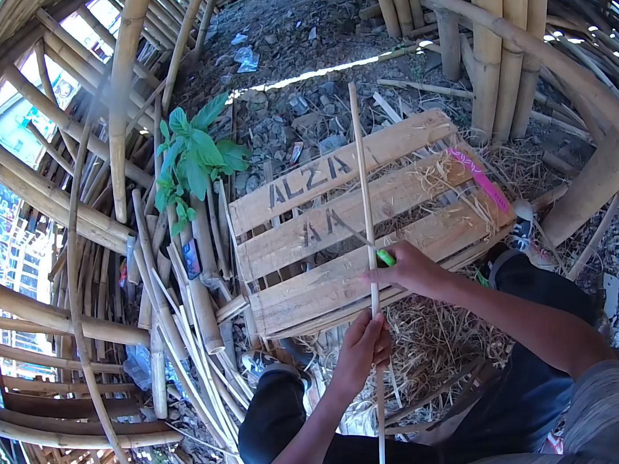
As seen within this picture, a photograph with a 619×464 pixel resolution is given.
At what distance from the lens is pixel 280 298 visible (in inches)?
21.65

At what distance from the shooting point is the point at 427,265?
13.06 inches

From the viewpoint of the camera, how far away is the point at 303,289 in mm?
538

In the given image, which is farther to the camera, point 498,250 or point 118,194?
point 118,194

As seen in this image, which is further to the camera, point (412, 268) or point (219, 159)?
point (219, 159)

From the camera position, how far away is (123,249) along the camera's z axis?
1181 millimetres

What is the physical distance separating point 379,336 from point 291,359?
1.979 ft

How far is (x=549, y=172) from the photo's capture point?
69.0cm

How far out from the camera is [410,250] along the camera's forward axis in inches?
13.72

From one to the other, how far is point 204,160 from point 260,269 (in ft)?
1.973

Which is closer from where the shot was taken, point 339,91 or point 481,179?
point 481,179

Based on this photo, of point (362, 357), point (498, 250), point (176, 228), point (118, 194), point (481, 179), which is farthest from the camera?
point (176, 228)

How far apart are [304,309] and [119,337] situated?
3.539 feet

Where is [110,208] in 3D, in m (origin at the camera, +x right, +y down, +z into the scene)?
(-1.172, -0.128, 1.252)

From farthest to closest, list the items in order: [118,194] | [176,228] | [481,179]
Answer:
[176,228] > [118,194] > [481,179]

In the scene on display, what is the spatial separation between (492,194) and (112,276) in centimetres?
182.7

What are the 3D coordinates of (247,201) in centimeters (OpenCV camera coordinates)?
(-15.6, -7.5, 65.6)

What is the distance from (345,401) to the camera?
319 mm

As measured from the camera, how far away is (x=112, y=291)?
1.319m

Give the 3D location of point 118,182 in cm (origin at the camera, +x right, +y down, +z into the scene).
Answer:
(-77.8, -19.0, 87.4)

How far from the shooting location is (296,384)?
2.113 feet

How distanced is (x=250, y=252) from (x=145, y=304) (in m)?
0.796

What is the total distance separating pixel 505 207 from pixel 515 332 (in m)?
0.288
